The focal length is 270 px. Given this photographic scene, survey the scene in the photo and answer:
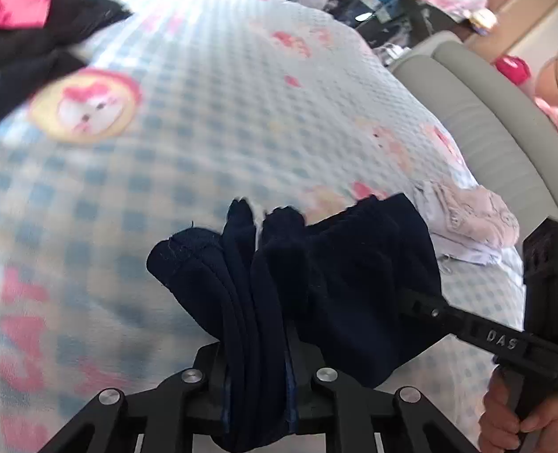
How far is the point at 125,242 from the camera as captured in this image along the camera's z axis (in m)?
0.136

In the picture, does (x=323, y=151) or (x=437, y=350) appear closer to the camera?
(x=437, y=350)

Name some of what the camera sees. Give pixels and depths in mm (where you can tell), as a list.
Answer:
- blue-checked blanket (197, 114): 243 mm
- dark navy garment (306, 278)
- pale crumpled garment (466, 220): 374 mm

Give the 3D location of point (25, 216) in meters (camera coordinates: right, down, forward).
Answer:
(-0.136, -0.010, 0.101)

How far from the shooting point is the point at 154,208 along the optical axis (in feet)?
0.517

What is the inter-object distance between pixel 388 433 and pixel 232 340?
0.061 meters

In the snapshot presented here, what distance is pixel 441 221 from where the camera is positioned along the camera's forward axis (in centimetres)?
40.0

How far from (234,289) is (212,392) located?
0.127 feet

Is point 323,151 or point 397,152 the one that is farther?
point 397,152

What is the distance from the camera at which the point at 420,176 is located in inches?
20.80

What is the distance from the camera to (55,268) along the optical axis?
0.101m

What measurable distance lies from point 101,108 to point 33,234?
136 mm

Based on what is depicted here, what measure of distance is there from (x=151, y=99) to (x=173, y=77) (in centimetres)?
5.8

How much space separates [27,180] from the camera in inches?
4.37

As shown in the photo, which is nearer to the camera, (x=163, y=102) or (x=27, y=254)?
(x=27, y=254)

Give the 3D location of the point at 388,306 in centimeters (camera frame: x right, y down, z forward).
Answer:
(7.4, 5.1, 16.6)

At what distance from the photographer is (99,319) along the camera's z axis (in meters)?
0.105

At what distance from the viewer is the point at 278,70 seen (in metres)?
0.419
